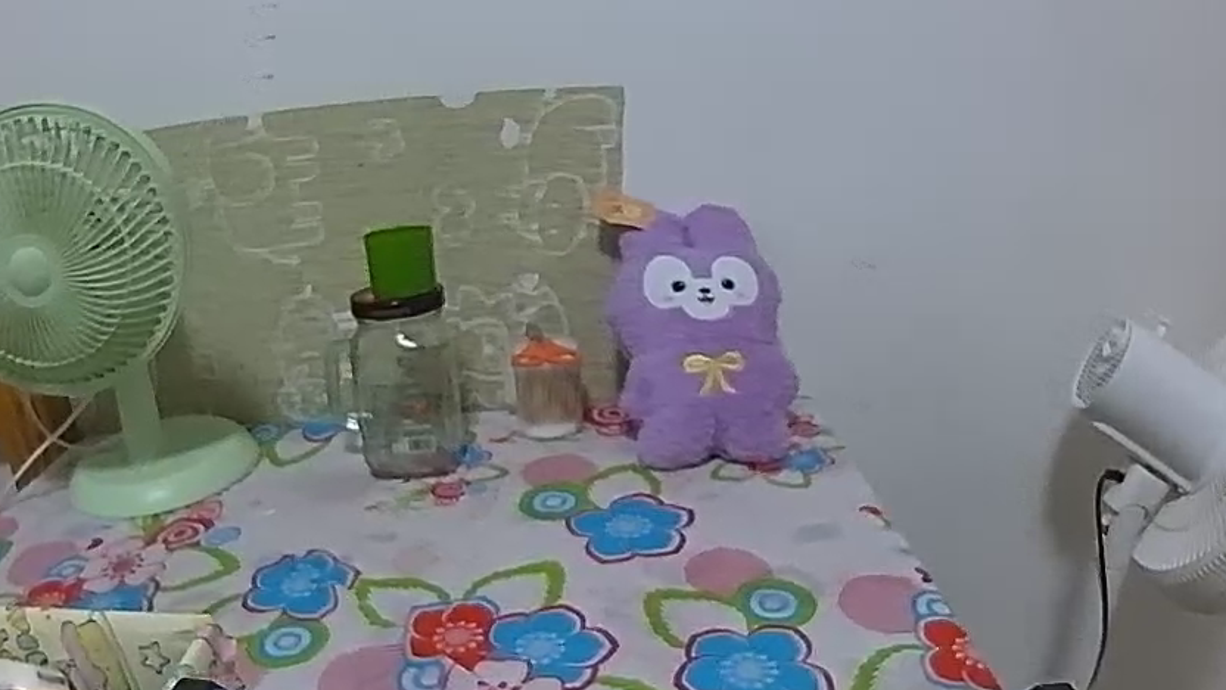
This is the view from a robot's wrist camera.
If an object sitting exactly at the photo's centre swapped places with the green desk fan, which way would the green desk fan move, right or left? right
Is it wrong to say that the purple plush toy sits left of the green desk fan from the camera's point of view? yes
